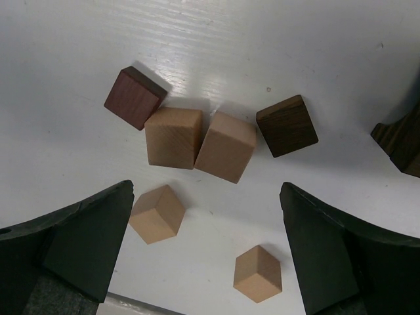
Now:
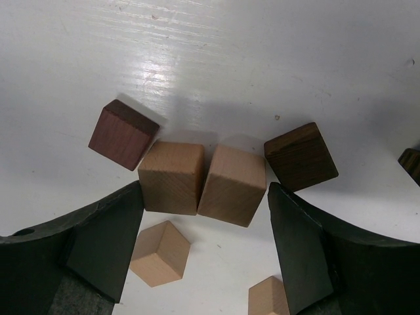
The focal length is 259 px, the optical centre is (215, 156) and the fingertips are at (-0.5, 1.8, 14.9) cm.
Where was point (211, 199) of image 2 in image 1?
[208, 153]
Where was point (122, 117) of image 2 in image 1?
[136, 79]
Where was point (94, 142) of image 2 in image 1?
[110, 102]
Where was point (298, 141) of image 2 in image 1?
[285, 108]
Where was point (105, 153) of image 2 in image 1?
[118, 112]
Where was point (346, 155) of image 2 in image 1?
[326, 126]
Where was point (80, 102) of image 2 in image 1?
[99, 67]
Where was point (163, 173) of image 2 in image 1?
[166, 127]
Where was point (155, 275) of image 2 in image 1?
[152, 231]
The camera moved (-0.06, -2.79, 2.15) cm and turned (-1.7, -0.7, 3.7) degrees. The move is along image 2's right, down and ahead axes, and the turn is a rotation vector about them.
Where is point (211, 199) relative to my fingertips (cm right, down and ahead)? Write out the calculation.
Match in image 1: (208, 153)
Lens distortion: small
Without the rotation = (208, 153) rotated by (1.7, 0.7, -3.7) degrees = (211, 146)
Parallax in y = 146 - 199 = -53 px
Pixels from centre = 146 - 156 = -10 px
Depth = (focal length · move down - pixels from centre · move ahead) / parallax = (259 · (-2.79) - (-10) · 2.15) / (-53) = (-722.61 - (-21.5)) / (-53) = -701.11 / (-53) = 13.2 cm
Right of the camera = (x - centre x) · depth / focal length = (211 - 215) · 13.2 / 259 = -0.2 cm
Down from the camera = (y - centre y) · depth / focal length = (199 - 156) · 13.2 / 259 = 2.2 cm
Offset = (right, down, depth) - fingertips = (-0.2, 2.2, 13.2) - (-0.5, 1.8, 14.9) = (0.3, 0.4, -1.7) cm
Between the fingers? maybe
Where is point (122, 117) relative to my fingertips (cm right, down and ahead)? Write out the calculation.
Match in image 1: (136, 79)
Lens distortion: small
Without the rotation = (136, 79) rotated by (1.7, 0.7, -3.7) degrees = (134, 76)
Parallax in y = 76 - 117 = -41 px
Pixels from centre = 76 - 156 = -80 px
Depth = (focal length · move down - pixels from centre · move ahead) / parallax = (259 · (-2.79) - (-80) · 2.15) / (-41) = (-722.61 - (-172)) / (-41) = -550.61 / (-41) = 13.4 cm
Right of the camera = (x - centre x) · depth / focal length = (122 - 215) · 13.4 / 259 = -4.8 cm
Down from the camera = (y - centre y) · depth / focal length = (117 - 156) · 13.4 / 259 = -2.0 cm
Offset = (right, down, depth) - fingertips = (-4.8, -2.0, 13.4) - (-0.5, 1.8, 14.9) = (-4.3, -3.8, -1.5) cm
Between the fingers? no
